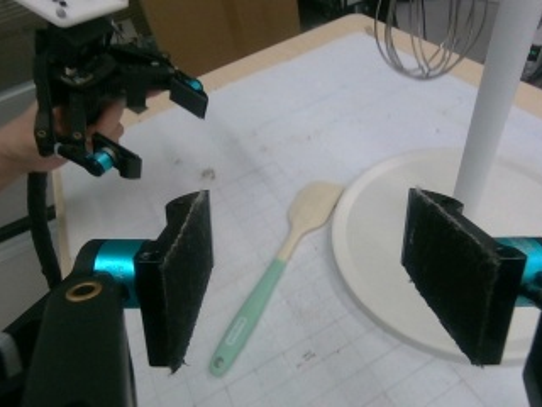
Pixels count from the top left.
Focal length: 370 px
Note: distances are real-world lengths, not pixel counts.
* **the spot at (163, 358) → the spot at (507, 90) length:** 8.4 inches
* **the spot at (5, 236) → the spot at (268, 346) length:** 58.1 inches
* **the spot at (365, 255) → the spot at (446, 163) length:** 5.2 inches
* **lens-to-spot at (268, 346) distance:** 11.0 inches
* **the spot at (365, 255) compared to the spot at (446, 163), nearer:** the spot at (365, 255)
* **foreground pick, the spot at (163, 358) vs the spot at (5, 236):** the spot at (163, 358)
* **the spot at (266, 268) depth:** 12.9 inches
